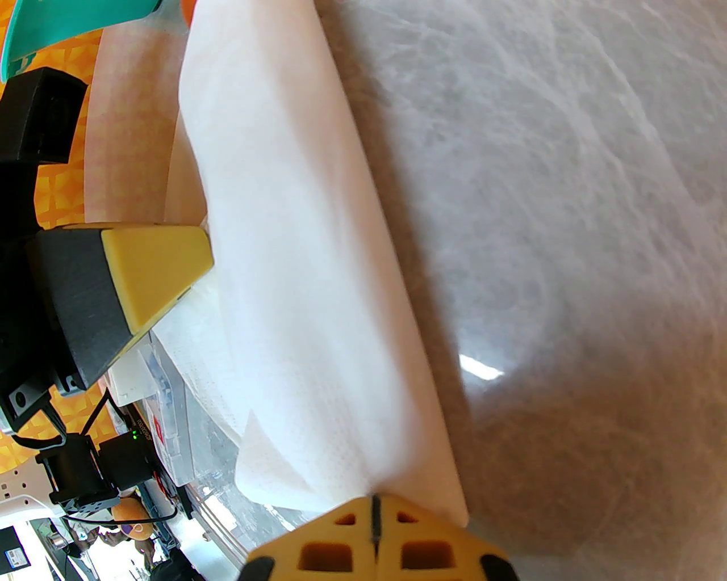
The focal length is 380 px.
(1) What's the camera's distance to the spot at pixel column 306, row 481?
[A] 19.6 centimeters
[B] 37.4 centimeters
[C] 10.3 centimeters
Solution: [C] 10.3 centimeters
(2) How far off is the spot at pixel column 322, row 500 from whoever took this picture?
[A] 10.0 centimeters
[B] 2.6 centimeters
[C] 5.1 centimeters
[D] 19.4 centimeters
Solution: [A] 10.0 centimeters
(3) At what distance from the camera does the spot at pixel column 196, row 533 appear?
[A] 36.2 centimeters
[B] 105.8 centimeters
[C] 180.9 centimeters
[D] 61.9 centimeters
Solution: [A] 36.2 centimeters
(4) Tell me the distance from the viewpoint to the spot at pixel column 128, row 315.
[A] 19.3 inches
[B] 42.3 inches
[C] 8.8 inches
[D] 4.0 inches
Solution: [D] 4.0 inches
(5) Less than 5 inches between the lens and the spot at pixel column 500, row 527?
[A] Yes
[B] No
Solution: [A] Yes
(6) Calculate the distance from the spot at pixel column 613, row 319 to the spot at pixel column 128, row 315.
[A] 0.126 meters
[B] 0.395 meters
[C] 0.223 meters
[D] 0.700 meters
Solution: [A] 0.126 meters
